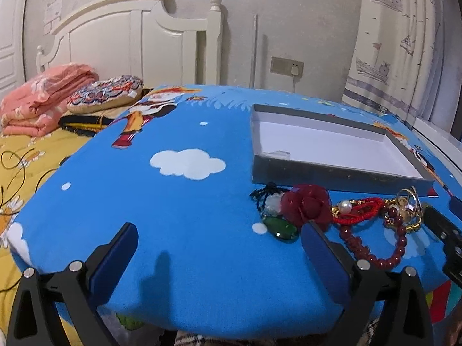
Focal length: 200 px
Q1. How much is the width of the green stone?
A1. 1.6 cm

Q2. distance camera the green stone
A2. 14.3 cm

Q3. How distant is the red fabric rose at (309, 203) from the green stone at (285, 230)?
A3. 2.8 cm

